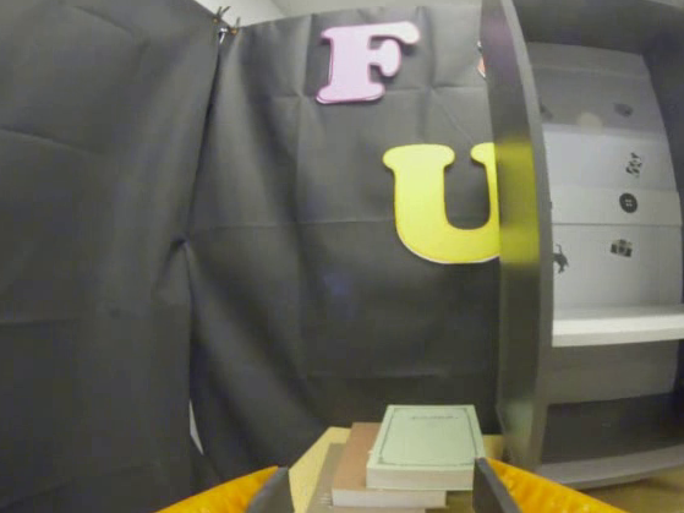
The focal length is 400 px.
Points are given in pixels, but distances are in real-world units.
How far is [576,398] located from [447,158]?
2.337 feet

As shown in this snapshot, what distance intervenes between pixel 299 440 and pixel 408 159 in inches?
36.83

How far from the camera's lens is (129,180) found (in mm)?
894

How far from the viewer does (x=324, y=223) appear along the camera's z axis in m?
1.022

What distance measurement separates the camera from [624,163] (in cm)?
60.3

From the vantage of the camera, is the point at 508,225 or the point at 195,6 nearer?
the point at 508,225

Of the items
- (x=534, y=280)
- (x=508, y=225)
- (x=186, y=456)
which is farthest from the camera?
(x=186, y=456)

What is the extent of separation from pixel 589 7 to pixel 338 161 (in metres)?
0.762

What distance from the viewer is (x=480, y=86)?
0.977 metres

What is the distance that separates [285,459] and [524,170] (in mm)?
1074

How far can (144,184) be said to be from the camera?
3.116ft

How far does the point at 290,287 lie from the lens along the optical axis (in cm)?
102.6

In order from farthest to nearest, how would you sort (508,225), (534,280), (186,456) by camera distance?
(186,456)
(508,225)
(534,280)

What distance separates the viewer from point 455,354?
89.6 cm

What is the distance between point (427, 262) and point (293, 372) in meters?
0.490

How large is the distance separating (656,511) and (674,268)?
0.520 meters

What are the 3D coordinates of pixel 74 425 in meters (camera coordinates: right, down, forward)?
(-0.607, 0.404, 0.634)

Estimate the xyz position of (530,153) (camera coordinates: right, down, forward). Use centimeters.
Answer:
(21.4, -13.8, 39.9)

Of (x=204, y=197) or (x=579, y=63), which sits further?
(x=204, y=197)

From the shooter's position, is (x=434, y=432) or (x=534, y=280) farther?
(x=434, y=432)

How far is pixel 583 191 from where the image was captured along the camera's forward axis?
24.63 inches

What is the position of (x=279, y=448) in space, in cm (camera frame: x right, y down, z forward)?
(-19.9, 64.0, 102.0)

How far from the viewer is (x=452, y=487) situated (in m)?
0.474
